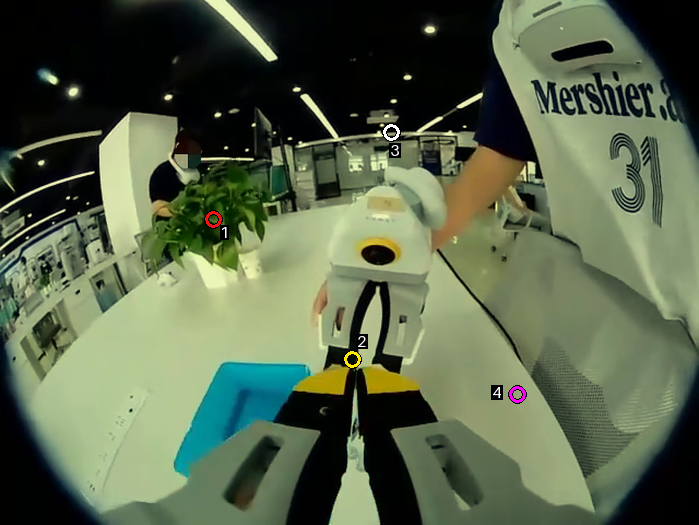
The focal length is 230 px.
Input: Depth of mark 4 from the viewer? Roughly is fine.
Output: approximately 0.19 m
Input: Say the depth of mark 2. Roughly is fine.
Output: approximately 0.16 m
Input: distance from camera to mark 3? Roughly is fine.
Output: approximately 4.90 m
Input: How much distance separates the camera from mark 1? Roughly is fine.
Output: approximately 0.43 m
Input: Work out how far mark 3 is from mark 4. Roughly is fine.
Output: approximately 5.79 m
